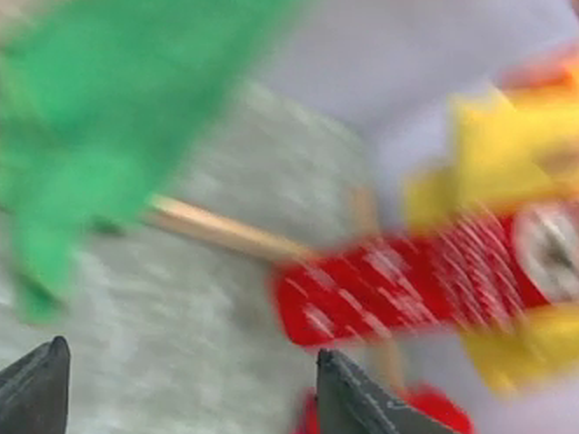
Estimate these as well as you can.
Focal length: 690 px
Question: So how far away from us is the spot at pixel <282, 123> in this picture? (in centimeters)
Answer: around 84.1 cm

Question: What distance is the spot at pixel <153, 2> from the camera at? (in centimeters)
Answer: around 46.3 cm

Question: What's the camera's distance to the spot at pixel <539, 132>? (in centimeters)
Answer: around 68.1 cm

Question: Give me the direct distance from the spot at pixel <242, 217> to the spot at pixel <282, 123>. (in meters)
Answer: around 0.176 m

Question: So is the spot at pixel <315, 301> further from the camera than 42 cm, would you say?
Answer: yes

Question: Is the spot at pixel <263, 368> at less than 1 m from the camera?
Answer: yes

